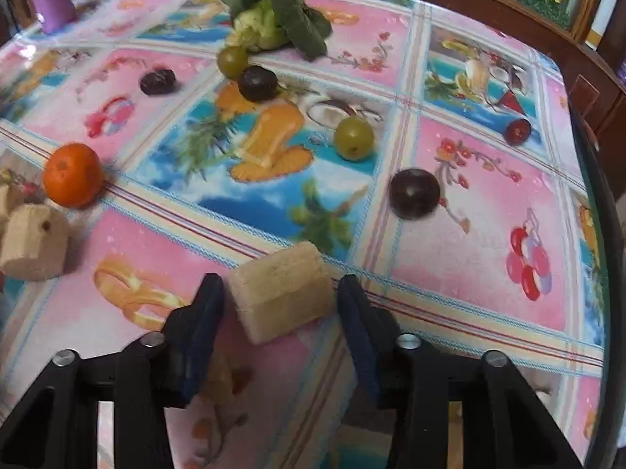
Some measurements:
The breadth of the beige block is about 35 millimeters.
